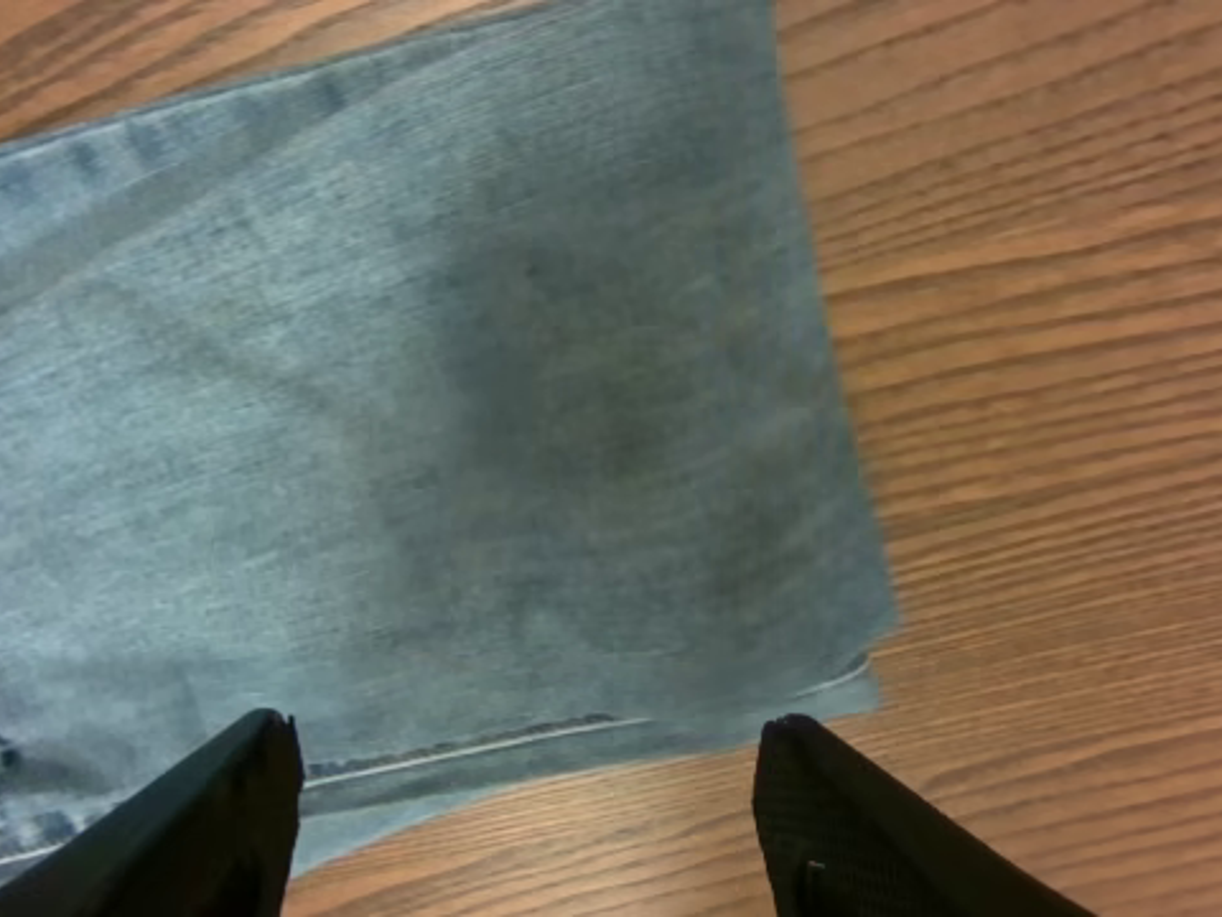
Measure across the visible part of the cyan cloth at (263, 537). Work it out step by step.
Actual size ≈ 23.7 cm
Edges: (158, 107), (340, 852)
Size in the image = √((340 − 158)² + (852 − 107)²) = 767 px
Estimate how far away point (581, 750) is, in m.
0.265
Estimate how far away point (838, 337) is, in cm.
21.7
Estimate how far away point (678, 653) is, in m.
0.251
